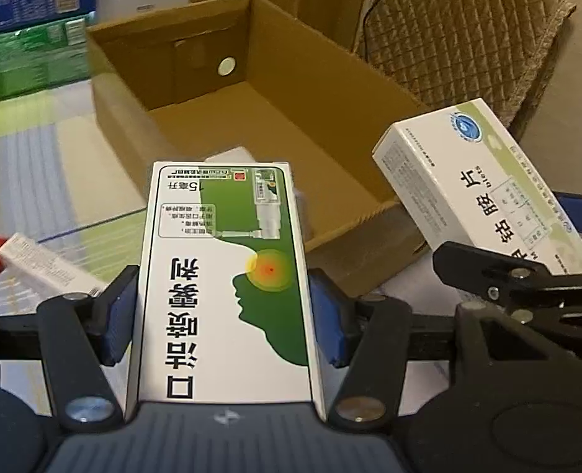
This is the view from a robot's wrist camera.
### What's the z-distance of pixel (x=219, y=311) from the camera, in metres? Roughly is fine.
Roughly 0.14 metres from the viewpoint.

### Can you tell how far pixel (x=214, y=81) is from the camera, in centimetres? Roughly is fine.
Estimated at 56 centimetres.

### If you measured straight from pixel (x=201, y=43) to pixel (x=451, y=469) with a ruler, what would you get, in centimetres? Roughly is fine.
Looks like 53 centimetres.

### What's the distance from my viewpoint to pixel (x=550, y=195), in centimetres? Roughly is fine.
Pixel (x=550, y=195) sits about 21 centimetres away.

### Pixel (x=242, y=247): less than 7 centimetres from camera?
nope

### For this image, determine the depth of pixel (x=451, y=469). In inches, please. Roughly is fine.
Looks like 2 inches.

